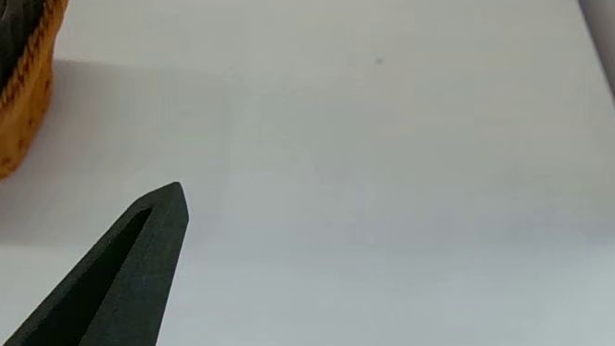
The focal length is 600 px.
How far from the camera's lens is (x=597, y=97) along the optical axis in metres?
0.57

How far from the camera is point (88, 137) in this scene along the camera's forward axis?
20.05 inches

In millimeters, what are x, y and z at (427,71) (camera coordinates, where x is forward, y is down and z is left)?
(588, -99, -119)

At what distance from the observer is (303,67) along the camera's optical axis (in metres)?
0.58

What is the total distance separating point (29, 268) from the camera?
424mm

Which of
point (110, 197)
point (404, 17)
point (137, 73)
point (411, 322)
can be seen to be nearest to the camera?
point (411, 322)

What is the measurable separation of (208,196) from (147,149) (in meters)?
0.07

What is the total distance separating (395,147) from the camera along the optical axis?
51.7 centimetres

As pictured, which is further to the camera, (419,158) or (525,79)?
(525,79)

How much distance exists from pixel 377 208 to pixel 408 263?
0.06 meters

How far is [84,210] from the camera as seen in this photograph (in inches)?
18.06

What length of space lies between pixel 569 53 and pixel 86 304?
2.059 feet

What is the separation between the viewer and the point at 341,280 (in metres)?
0.42

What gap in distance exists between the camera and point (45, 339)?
0.09 m

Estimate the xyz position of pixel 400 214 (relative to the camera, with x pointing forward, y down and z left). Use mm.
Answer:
(469, 33, -75)

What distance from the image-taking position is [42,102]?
0.51 meters

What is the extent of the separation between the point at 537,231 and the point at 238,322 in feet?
0.80

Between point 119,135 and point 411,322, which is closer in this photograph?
point 411,322

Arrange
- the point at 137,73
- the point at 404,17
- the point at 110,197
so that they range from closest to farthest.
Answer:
the point at 110,197 < the point at 137,73 < the point at 404,17

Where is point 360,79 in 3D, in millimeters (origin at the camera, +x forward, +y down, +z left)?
(575, -88, -52)

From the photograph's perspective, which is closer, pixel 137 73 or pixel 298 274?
pixel 298 274

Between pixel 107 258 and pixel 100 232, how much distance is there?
362 millimetres

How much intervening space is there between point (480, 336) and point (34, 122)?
38.5cm
